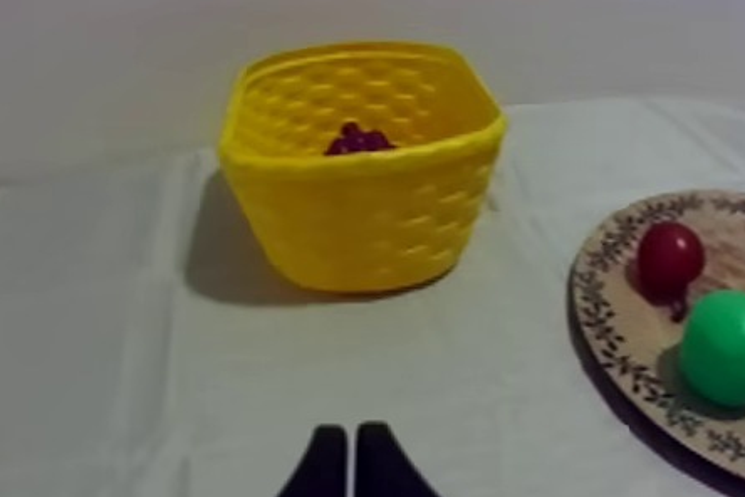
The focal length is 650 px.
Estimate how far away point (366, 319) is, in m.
0.435
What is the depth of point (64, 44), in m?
0.589
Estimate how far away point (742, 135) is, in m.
0.607
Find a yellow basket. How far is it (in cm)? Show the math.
Position in the image: (359, 215)
Edge pixels: (224, 167), (490, 167)
Apparent size = 490 - 224 = 266 px
Real size ≈ 16.9 cm
Distance from the camera = focal length · real size / apparent size = 650 · 16.9 / 266 = 41.3 cm
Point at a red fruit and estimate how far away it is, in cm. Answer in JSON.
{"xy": [672, 254], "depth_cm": 39.3}
